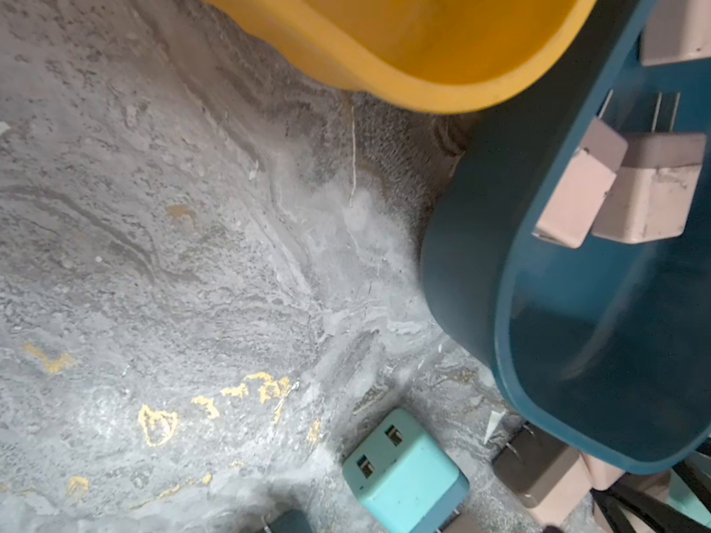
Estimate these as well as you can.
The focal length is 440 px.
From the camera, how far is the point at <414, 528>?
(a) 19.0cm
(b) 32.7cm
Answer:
a
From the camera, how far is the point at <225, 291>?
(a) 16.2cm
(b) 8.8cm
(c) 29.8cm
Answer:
a
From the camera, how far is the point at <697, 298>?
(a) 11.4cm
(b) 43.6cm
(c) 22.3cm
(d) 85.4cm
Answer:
c
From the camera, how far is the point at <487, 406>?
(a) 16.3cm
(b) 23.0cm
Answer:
b
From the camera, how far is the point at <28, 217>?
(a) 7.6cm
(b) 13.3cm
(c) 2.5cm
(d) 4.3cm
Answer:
b
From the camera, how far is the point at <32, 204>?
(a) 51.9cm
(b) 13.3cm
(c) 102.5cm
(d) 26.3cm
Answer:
b
